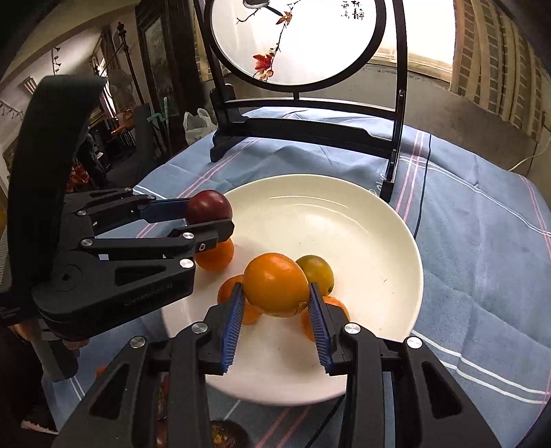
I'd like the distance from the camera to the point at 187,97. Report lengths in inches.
Roughly 45.2 inches from the viewpoint.
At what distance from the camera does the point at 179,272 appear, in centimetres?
Depth: 8.9 centimetres.
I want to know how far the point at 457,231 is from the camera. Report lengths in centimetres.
20.7 centimetres from the camera.
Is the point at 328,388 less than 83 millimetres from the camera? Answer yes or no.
no
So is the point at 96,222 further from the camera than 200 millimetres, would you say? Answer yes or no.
no
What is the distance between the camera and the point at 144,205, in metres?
That's 0.142 metres.
